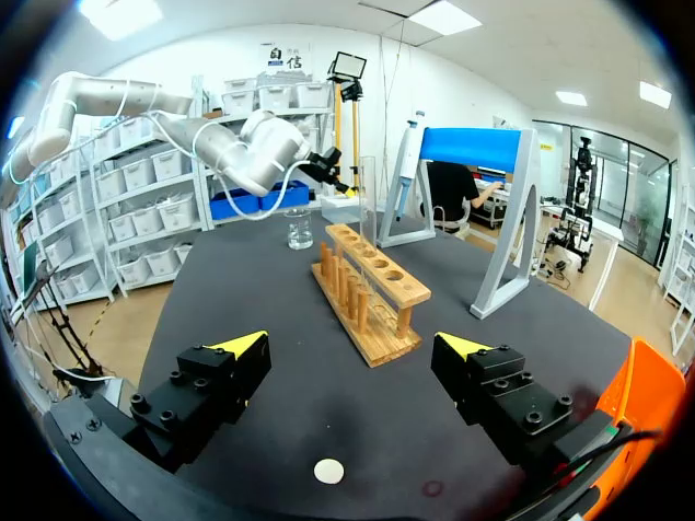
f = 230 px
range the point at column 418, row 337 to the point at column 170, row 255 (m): 2.20
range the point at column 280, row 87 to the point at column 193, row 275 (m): 1.80
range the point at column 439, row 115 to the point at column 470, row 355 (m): 3.51
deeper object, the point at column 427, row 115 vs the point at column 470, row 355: point at column 427, row 115
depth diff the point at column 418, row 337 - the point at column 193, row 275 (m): -0.17
